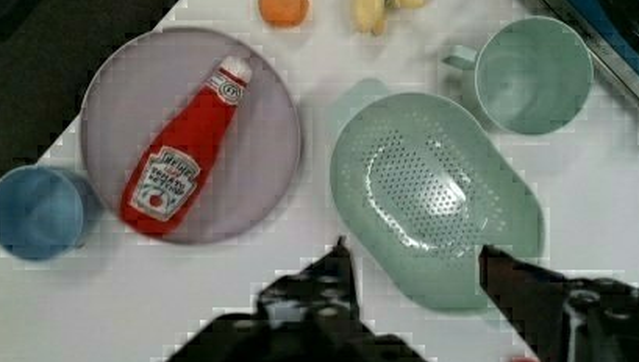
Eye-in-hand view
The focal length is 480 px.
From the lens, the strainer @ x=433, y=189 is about 52.6 cm away.
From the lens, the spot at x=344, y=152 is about 52.0 cm away.
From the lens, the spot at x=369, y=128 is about 52.0 cm away.
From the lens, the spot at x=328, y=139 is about 57.6 cm away.
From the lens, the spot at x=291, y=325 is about 11.1 cm away.
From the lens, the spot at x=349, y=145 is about 52.0 cm away.
